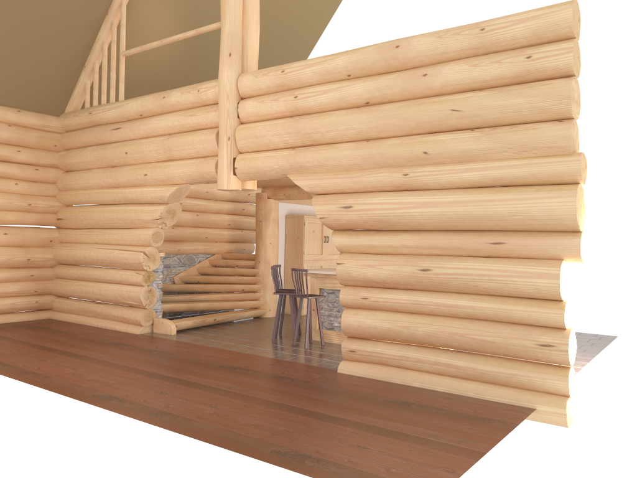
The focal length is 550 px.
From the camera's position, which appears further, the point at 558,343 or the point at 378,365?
the point at 378,365

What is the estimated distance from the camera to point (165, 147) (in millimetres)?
9909

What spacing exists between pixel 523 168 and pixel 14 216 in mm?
10017

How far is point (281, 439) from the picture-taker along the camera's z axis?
4939mm

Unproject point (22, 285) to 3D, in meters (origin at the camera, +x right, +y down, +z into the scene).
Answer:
(-6.18, 0.98, 11.52)

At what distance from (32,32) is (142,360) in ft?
22.6

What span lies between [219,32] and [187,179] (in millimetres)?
5344

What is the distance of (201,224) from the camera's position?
1303 centimetres

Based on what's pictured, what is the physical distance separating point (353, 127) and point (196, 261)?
22.1 feet

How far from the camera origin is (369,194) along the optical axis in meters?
7.46

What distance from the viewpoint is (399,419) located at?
5.58 metres

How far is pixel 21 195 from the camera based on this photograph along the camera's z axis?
11467 mm

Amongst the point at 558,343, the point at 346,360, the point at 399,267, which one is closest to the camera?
the point at 558,343

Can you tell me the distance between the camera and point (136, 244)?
10.6 m

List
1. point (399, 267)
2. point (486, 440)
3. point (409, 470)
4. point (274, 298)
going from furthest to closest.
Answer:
point (274, 298) → point (399, 267) → point (486, 440) → point (409, 470)

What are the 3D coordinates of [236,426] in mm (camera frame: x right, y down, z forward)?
(-783, 1789, 5279)

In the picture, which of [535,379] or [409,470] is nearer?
[409,470]

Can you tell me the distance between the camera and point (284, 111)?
27.6 feet

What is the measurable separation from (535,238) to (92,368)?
592 centimetres

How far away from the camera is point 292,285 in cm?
1345

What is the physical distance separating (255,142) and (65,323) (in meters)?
5.89

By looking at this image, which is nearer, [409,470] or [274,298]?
[409,470]

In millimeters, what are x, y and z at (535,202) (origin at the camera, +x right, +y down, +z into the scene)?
(2394, -402, 6093)
